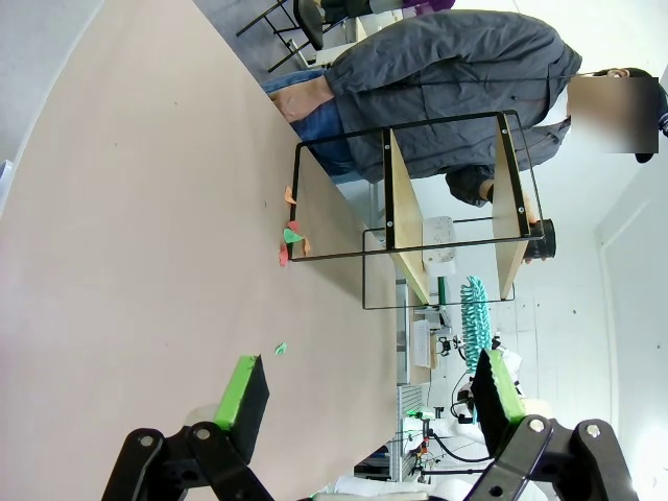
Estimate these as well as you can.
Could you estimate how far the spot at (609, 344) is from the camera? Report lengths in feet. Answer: 9.4 ft
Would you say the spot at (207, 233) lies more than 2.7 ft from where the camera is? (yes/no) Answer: No
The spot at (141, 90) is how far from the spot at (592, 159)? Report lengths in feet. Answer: 9.5 ft
